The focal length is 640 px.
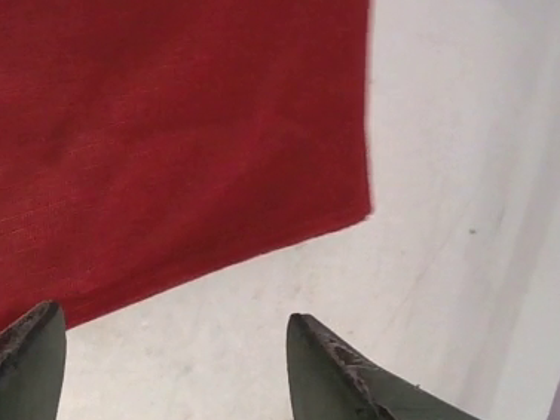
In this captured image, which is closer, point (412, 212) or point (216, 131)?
point (216, 131)

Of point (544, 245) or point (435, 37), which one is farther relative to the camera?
point (544, 245)

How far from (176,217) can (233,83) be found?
0.065 metres

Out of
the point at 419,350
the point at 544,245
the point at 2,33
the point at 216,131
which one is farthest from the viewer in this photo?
the point at 544,245

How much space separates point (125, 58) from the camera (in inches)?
9.63

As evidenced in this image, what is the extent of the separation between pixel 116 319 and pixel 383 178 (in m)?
0.208

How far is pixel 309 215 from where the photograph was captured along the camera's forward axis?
1.167ft

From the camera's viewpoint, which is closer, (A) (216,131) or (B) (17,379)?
(B) (17,379)

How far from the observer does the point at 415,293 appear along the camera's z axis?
1.587ft

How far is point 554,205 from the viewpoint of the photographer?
0.659 m

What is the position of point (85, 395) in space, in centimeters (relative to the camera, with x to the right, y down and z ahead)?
(-8.7, 8.3, 27.1)

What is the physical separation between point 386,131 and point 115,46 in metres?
0.210

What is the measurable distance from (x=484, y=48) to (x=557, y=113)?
6.49 inches

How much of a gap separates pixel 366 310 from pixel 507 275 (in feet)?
0.736

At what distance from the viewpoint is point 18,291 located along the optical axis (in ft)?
0.747

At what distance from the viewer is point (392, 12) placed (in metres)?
0.383

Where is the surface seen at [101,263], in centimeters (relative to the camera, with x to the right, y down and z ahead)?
(-7.4, 2.2, 25.6)

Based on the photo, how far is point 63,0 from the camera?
0.220 metres

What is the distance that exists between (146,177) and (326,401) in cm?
17.3

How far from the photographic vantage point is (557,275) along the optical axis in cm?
71.7

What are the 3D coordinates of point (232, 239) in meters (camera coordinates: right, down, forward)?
(-0.024, 0.015, 0.313)

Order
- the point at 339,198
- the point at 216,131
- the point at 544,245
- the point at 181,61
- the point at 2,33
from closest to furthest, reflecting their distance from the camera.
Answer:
the point at 2,33, the point at 181,61, the point at 216,131, the point at 339,198, the point at 544,245

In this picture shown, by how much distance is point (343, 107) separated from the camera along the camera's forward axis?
353mm
